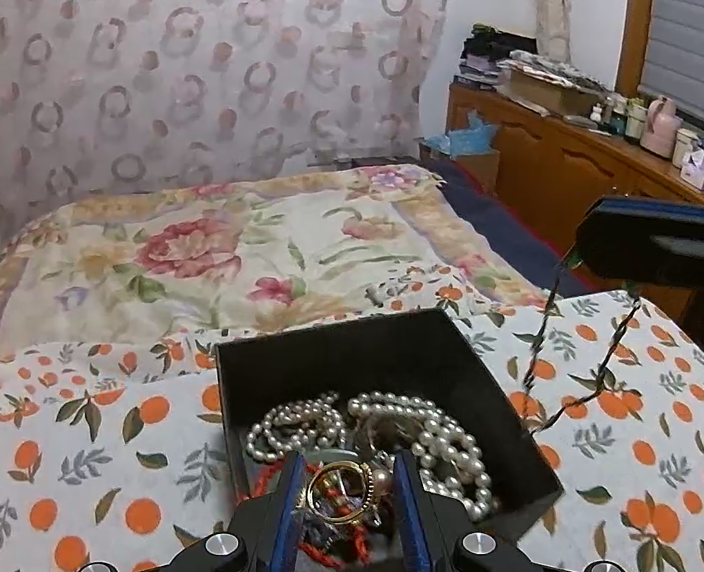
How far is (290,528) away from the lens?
0.267 feet

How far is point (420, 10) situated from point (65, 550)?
7.196 feet

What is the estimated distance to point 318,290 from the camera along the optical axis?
2.697 feet

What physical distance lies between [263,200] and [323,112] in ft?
3.081

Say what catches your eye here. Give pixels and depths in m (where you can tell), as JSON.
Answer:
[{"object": "red braided cord", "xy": [359, 545]}, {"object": "floral quilt", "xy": [228, 254], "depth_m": 0.933}, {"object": "open black square box", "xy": [352, 348], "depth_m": 0.232}, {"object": "wooden sideboard", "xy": [573, 158], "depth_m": 1.418}, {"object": "small pearl", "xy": [382, 481]}]

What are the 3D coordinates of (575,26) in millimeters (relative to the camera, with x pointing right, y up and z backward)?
(1056, 1321, -1582)

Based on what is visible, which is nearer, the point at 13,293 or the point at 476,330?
the point at 476,330

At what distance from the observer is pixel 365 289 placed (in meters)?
0.823

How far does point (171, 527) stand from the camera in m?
0.175

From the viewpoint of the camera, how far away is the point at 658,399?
26.2 cm

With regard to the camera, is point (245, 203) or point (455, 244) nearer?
point (455, 244)

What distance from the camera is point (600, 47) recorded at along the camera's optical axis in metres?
1.504

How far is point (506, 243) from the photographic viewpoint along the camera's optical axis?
102.4 cm

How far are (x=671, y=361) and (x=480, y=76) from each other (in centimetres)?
195.5

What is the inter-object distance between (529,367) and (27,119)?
80.30 inches

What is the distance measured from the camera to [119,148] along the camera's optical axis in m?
1.622

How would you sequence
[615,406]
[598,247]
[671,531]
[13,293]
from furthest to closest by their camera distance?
[13,293] > [615,406] > [671,531] > [598,247]

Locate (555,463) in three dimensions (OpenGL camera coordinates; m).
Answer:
(0.123, -0.101, -0.217)
